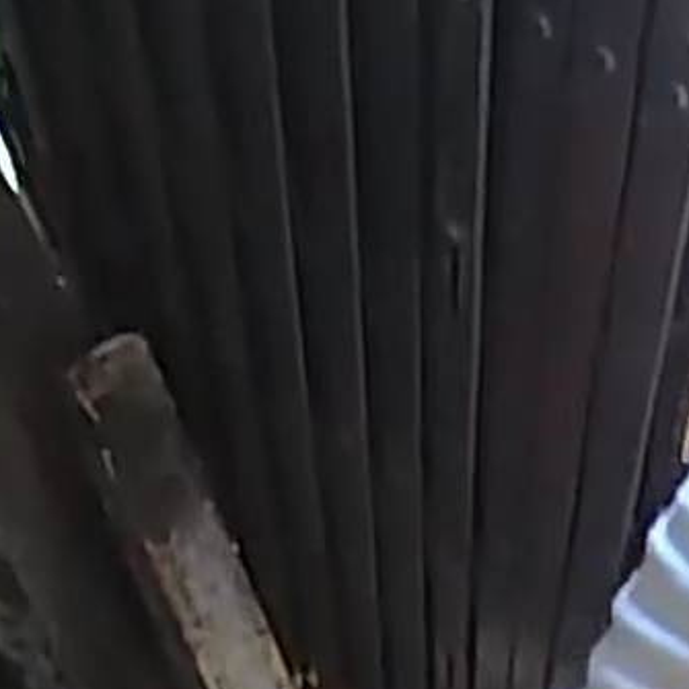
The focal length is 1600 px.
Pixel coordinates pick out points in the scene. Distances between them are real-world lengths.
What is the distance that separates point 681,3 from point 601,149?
3.57 inches

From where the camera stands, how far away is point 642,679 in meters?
0.310

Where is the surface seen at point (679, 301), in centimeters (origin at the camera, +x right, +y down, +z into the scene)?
(14.0, -1.9, 68.1)

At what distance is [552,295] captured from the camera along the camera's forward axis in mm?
717

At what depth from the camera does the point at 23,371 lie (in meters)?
1.011

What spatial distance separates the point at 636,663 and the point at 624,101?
0.337 metres

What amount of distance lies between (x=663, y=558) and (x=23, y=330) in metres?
0.734

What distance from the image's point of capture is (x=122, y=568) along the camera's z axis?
108.5cm

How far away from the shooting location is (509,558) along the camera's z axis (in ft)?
2.901

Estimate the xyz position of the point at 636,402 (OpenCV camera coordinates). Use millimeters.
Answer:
(132, 25, 738)

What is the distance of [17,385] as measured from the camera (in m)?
1.009

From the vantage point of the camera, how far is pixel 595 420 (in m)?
0.756

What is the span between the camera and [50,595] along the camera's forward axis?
107.8 centimetres

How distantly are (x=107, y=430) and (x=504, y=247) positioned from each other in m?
0.408

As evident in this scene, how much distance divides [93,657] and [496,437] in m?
0.419

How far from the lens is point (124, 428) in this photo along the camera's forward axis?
1.051 meters

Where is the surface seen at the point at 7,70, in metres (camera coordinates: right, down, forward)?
(-0.236, -0.191, 1.097)

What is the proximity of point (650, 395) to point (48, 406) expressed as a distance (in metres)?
0.439
